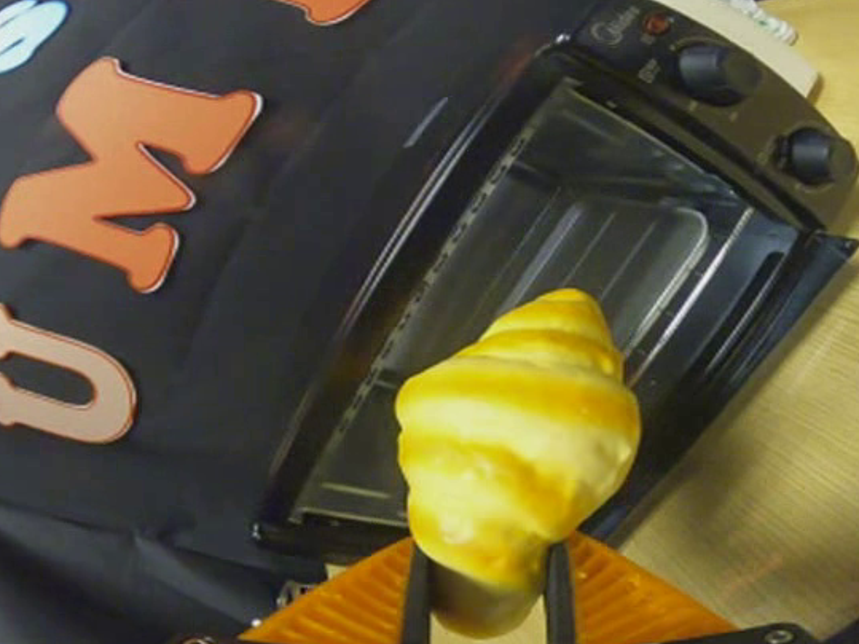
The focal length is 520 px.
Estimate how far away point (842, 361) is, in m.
0.21
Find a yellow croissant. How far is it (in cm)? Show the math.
Pixel: (518, 416)
Edge pixels: (408, 497), (639, 430)
Apparent span = sqrt((639 - 408)^2 + (497 - 430)^2) = 241 px
True span: about 6.1 cm
Depth = focal length * true span / apparent span = 520 * 6.1 / 241 = 13.2 cm
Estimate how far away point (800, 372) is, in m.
0.23
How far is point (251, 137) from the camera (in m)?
0.65
